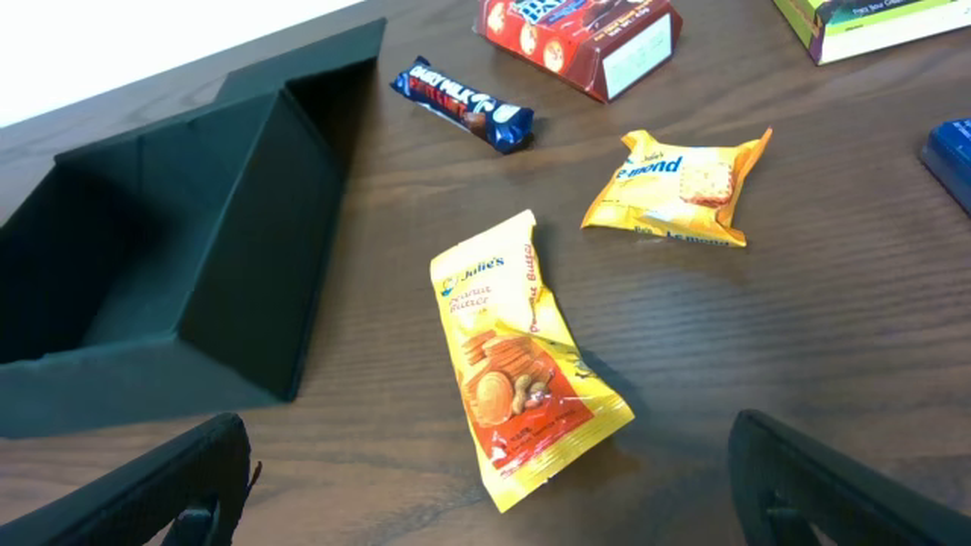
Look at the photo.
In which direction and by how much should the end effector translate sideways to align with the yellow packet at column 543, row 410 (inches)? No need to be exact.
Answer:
Right: 1 inch.
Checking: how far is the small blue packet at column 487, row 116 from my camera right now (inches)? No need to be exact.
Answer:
About 12 inches.
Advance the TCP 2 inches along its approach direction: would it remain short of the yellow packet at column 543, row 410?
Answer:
Yes.
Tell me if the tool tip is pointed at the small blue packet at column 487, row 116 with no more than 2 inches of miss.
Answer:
Yes.
